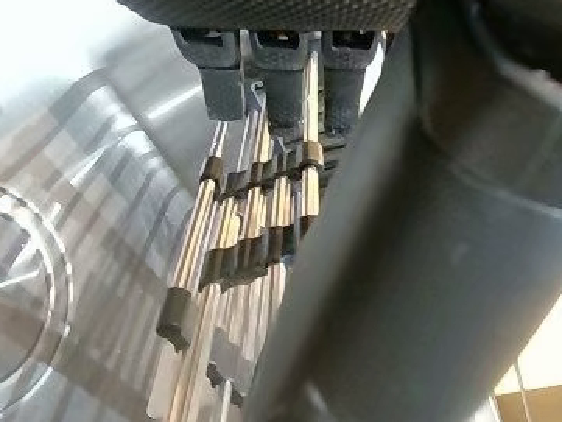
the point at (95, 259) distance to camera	35.5 cm
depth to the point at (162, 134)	42.9 cm
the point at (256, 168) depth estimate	24.9 cm
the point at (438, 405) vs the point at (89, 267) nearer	the point at (438, 405)
